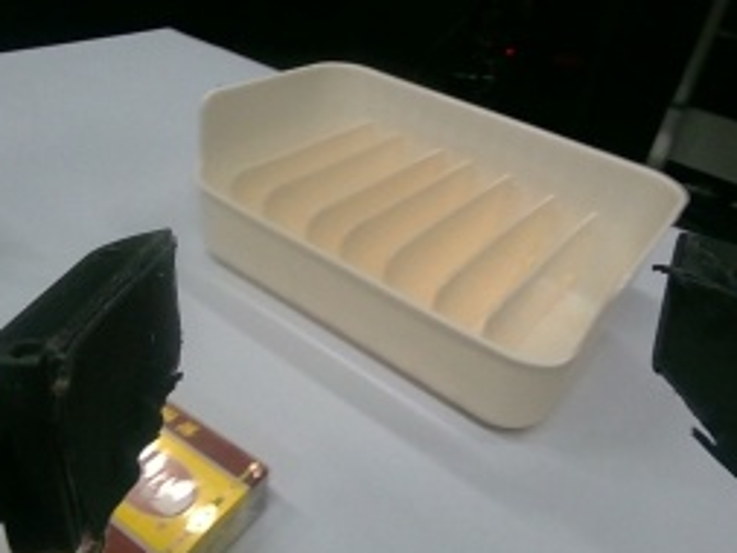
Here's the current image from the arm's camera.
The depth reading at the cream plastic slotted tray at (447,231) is 32 cm.
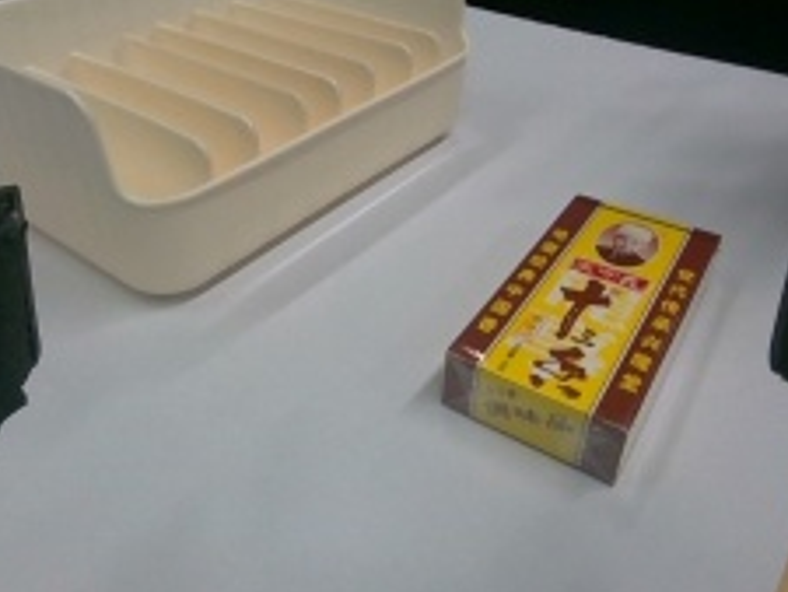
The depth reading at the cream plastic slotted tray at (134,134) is 31 cm.
